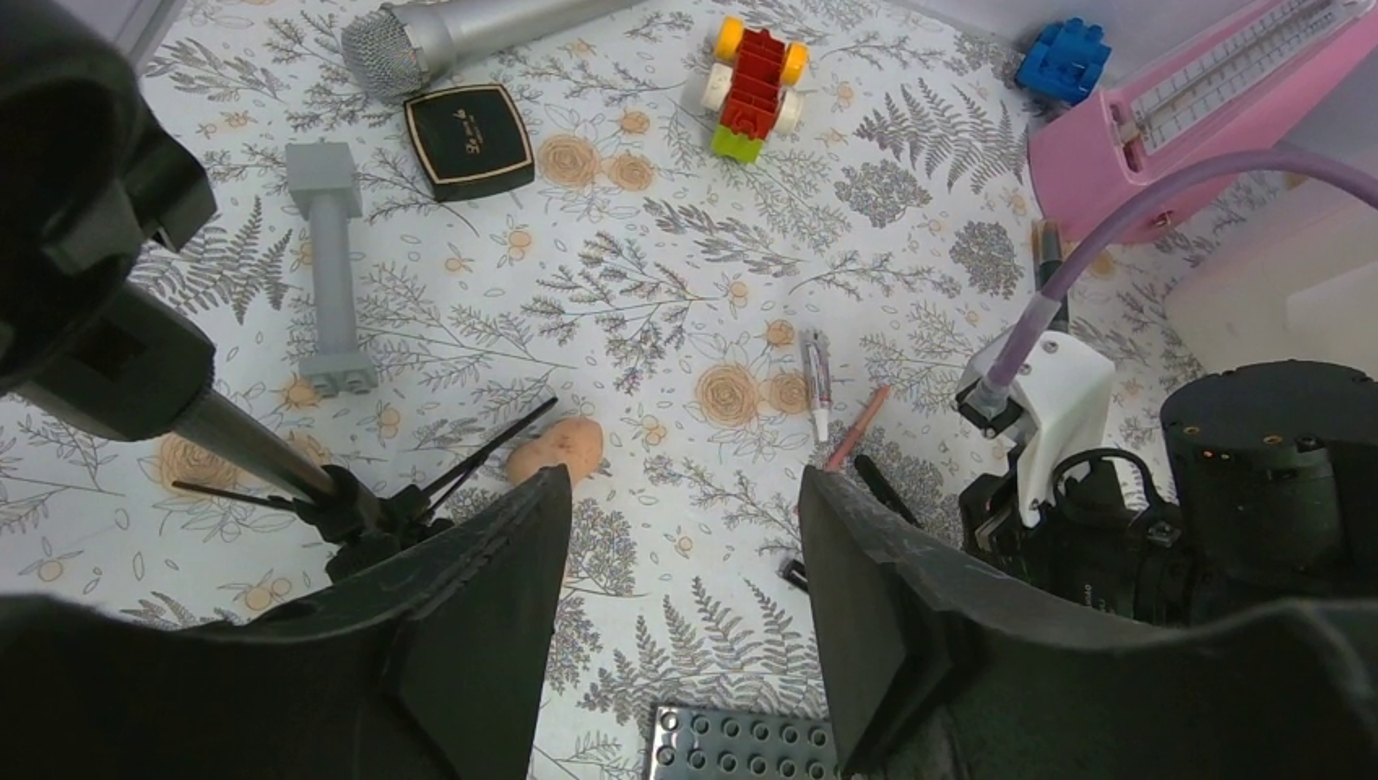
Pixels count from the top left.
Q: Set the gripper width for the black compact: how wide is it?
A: 64 mm
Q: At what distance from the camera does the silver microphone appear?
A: 397 mm
